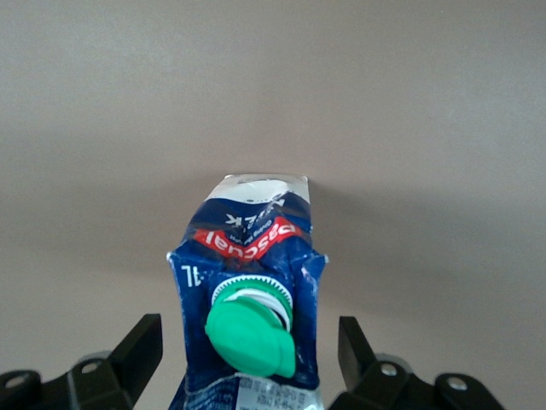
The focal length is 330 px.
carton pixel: 247,256
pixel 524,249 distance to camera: 0.306m
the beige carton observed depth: no beige carton in view
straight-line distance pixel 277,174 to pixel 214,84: 0.094m
